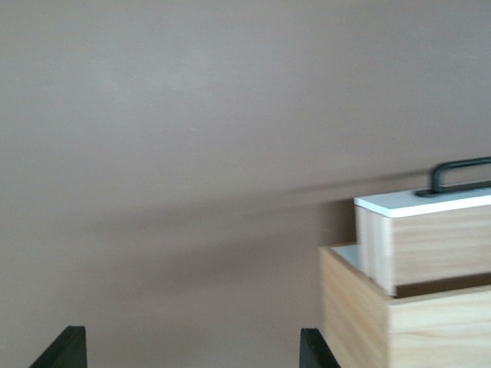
need to line the fingers up with the handle near (437, 189), which way, left or right?
A: right
B: left
Answer: A
how far forward along the gripper's axis is the handle near (437, 189) relative to the finger tips
A: 4.9 in
B: 21.2 in
C: 10.2 in
Answer: C
Vertical offset of the handle near (437, 189) w.r.t. gripper axis, end-effector frame.
A: 2.0 in down
B: 2.0 in up
Answer: B
